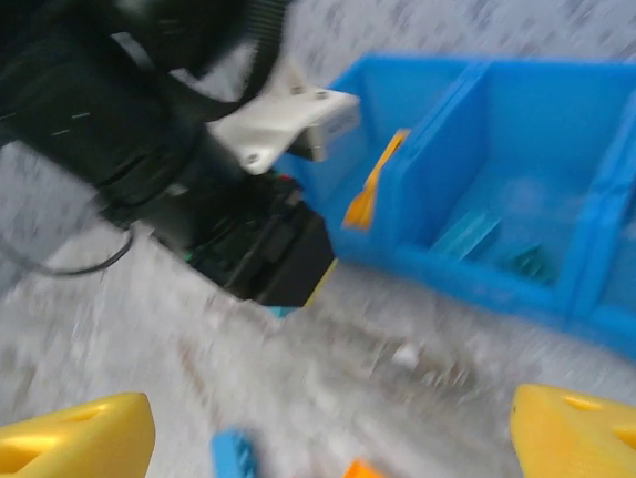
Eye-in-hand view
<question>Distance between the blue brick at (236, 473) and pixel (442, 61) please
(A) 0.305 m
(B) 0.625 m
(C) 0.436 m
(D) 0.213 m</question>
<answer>C</answer>
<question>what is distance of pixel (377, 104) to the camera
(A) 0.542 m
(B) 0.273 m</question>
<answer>A</answer>
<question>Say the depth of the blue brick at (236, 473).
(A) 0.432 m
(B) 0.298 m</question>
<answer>B</answer>
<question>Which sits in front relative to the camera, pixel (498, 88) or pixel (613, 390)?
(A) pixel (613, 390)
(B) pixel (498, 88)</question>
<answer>A</answer>
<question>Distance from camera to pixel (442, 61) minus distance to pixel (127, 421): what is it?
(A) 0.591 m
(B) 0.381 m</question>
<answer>B</answer>
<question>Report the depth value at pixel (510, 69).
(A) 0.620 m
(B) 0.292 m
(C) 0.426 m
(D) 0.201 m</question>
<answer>C</answer>
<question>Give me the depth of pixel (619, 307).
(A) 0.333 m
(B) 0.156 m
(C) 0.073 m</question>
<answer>A</answer>
